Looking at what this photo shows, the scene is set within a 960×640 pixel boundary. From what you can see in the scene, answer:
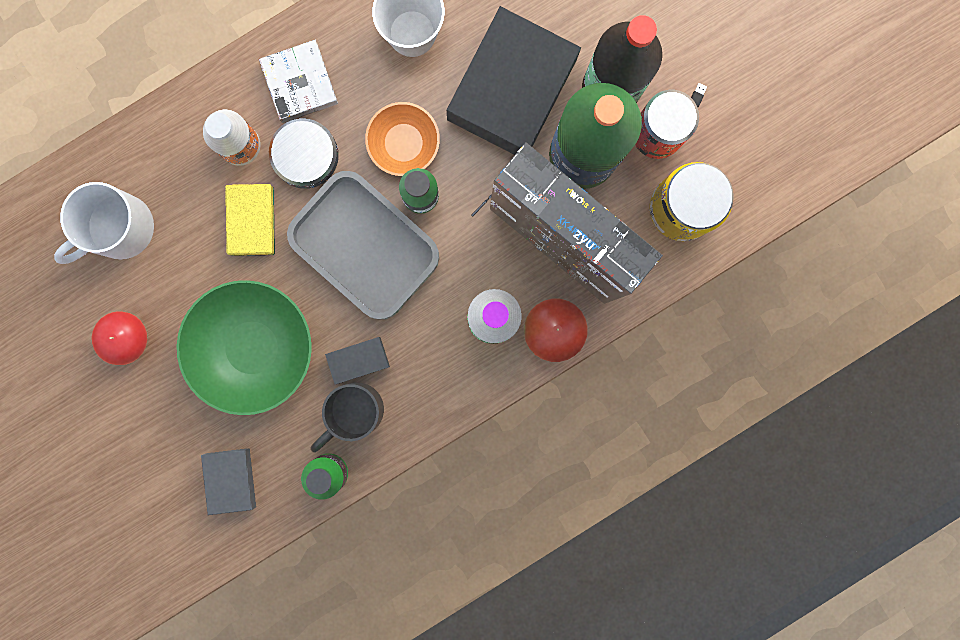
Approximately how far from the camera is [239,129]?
61.22 inches

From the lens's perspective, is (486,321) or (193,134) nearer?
(486,321)

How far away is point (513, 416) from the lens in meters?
2.407

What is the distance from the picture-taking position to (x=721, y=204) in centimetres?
154.0

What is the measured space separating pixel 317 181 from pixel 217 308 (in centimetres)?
20.3

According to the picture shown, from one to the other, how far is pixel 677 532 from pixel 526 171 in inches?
30.12

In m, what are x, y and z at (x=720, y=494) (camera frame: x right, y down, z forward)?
(0.371, 0.269, 2.013)

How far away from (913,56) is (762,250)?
770mm

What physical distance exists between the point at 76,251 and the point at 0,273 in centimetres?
11.3

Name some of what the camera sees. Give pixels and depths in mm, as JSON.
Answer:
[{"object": "mug", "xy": [104, 223], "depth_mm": 1661}]

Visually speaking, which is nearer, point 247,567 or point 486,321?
point 486,321

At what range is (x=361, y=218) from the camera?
5.463 feet

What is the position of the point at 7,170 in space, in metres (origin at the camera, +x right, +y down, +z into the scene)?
(-0.872, -0.276, 2.411)

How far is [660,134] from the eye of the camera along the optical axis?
1551 mm

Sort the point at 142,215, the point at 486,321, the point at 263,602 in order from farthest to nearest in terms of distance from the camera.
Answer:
the point at 263,602 → the point at 142,215 → the point at 486,321

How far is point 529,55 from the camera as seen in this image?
1.602 metres

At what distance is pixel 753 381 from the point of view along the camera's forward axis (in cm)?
241.3

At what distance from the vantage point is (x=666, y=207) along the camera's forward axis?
1556 millimetres
